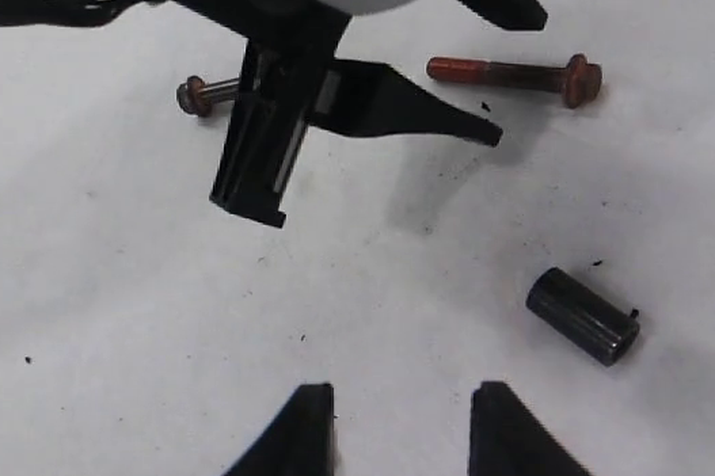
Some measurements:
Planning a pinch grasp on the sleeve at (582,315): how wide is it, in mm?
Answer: about 17 millimetres
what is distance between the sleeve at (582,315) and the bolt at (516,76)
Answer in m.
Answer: about 0.101 metres
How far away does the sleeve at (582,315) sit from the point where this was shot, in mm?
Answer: about 216 millimetres
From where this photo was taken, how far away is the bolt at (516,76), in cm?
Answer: about 26.1 centimetres
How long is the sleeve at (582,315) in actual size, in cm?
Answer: about 3.6 centimetres
